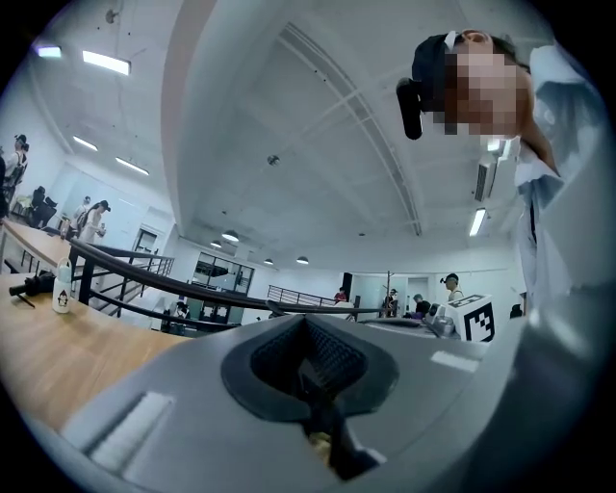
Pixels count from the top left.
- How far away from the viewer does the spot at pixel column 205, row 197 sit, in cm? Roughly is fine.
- approximately 456 cm
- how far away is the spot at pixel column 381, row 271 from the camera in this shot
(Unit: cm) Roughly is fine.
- approximately 452 cm
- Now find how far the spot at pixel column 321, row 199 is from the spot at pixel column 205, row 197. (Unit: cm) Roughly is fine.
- approximately 413 cm
